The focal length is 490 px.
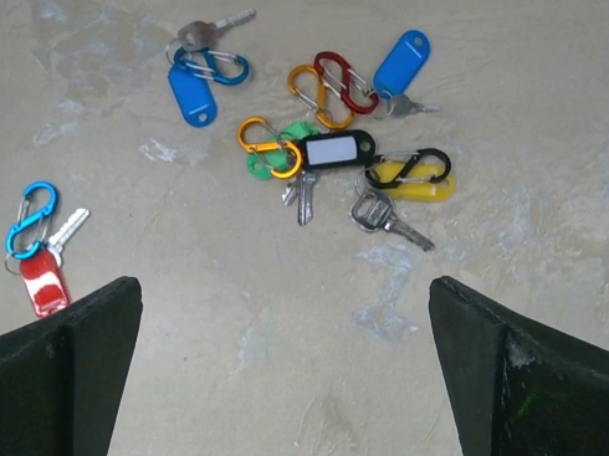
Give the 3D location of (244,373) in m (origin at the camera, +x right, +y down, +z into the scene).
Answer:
(-0.036, 0.086, 0.286)

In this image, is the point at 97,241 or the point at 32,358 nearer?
the point at 32,358

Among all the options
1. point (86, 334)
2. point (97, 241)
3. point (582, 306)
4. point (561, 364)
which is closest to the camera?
point (561, 364)

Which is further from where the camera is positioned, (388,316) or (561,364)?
(388,316)

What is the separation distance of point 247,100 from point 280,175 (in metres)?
0.059

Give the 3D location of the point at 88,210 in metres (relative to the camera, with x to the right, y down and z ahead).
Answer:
(-0.138, -0.011, 0.307)

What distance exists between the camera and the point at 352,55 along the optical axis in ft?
1.036

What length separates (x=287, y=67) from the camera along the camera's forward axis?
12.48 inches

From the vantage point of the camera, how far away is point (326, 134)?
0.982 ft

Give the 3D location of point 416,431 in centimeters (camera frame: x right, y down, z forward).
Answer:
(6.4, 11.5, 27.5)

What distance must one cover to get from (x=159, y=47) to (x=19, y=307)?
0.629 feet

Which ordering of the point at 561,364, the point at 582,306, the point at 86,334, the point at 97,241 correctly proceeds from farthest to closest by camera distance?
1. the point at 97,241
2. the point at 582,306
3. the point at 86,334
4. the point at 561,364

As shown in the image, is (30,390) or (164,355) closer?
(30,390)

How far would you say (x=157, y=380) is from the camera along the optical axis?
0.287m

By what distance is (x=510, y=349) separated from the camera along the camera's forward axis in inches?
3.84

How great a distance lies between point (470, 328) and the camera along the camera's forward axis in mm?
119

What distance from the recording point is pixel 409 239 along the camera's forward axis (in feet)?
0.961

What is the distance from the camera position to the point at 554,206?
293 mm

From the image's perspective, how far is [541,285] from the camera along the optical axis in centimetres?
28.6

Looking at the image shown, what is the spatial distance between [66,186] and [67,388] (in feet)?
0.805

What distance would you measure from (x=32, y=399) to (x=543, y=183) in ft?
0.954

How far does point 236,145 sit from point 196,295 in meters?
0.097

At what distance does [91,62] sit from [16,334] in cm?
27.9
